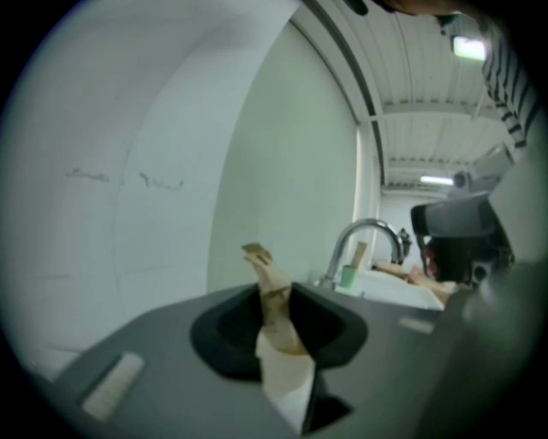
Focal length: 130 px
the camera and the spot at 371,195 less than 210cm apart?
yes
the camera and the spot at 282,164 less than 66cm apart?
yes
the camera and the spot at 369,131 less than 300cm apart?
yes
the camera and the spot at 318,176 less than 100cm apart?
yes
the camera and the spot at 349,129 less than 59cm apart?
no
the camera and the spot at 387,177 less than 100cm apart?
no
